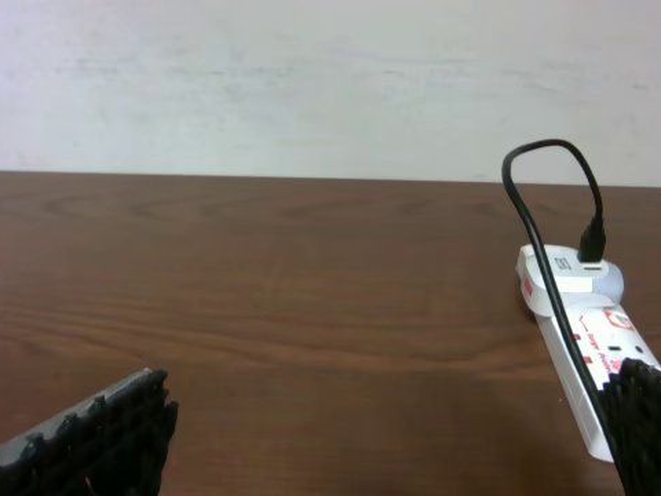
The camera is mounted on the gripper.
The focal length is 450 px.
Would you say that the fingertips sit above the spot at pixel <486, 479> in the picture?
yes

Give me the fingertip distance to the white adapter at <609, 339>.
10.7 inches

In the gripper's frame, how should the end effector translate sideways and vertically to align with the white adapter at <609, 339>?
6.3 inches to the right and 4.6 inches down

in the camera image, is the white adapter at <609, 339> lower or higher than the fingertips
higher

